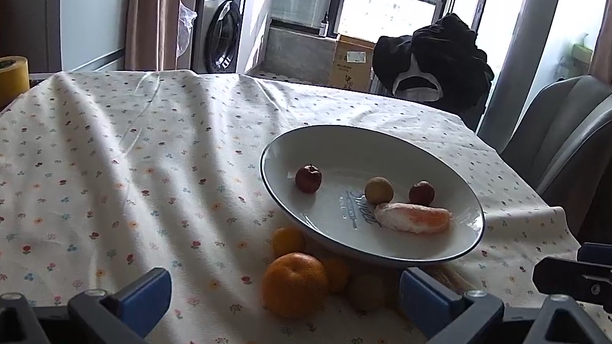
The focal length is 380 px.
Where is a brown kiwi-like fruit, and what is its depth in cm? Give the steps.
Location: (366, 292)
Opposite edges: (346, 293), (386, 293)
Span in the image = 386 - 346 = 40 px
Real span: about 2.8 cm
Depth = focal length * real span / span in the image = 380 * 2.8 / 40 = 26.6 cm
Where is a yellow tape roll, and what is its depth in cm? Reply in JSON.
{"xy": [4, 81], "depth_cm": 39.9}
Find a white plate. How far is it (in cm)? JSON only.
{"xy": [394, 151], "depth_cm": 40.4}
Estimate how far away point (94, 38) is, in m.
0.99
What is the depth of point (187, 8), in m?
1.41
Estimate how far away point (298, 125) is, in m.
0.49
